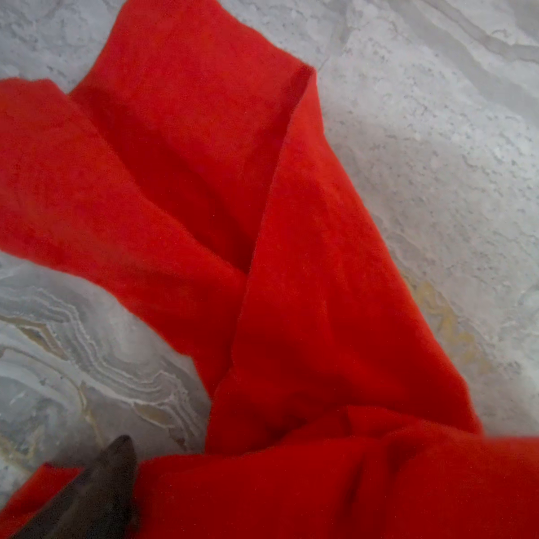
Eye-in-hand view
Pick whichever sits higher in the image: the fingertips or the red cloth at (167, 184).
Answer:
The red cloth at (167, 184)
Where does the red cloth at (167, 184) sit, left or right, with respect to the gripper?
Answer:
Left
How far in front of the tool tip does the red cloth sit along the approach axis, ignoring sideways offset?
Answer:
Around 6.4 cm
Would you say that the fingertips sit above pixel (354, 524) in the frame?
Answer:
Yes
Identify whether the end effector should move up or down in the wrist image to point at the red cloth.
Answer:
Up
